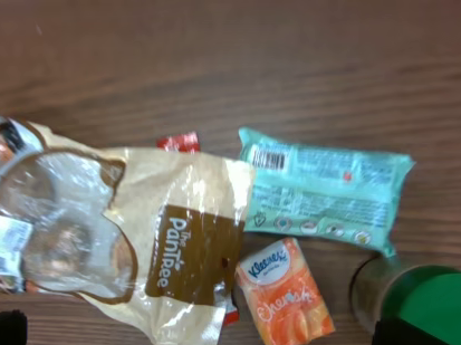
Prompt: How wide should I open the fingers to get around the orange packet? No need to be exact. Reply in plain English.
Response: roughly 50 mm

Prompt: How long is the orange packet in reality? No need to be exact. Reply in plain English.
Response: Looks like 75 mm.

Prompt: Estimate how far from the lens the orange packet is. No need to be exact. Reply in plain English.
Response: That's 265 mm.

